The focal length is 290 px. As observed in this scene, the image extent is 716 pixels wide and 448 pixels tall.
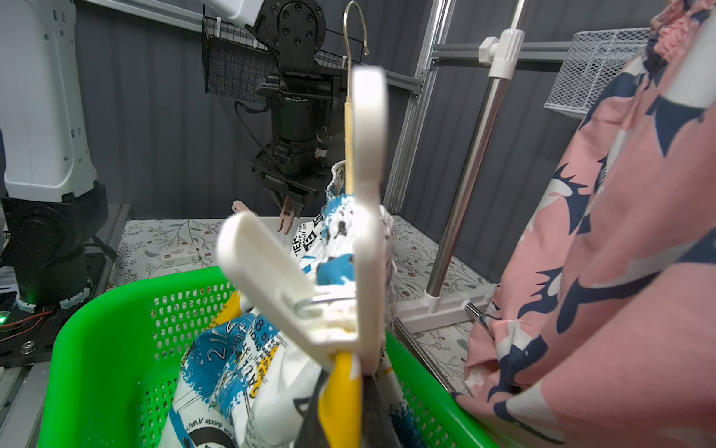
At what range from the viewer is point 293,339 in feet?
0.203

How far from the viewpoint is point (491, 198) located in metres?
0.706

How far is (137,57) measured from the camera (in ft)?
1.770

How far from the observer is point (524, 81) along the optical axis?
635 millimetres

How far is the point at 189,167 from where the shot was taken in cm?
65.6

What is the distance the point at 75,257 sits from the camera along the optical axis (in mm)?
349

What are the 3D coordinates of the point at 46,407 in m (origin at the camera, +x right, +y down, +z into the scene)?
(-0.199, 0.110, 0.182)

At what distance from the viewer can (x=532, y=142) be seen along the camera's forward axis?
626 millimetres

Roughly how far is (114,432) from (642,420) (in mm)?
350

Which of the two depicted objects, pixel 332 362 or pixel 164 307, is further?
pixel 164 307

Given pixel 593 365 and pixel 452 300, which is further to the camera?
pixel 452 300

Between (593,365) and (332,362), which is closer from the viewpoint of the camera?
(332,362)

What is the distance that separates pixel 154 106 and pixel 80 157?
340 mm

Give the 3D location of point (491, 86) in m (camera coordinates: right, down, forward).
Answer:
(0.168, -0.162, 0.365)

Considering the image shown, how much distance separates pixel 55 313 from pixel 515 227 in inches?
31.10

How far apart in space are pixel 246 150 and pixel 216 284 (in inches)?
17.81

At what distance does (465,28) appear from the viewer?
0.758m

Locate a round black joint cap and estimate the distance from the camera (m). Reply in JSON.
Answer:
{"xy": [296, 18], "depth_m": 0.265}
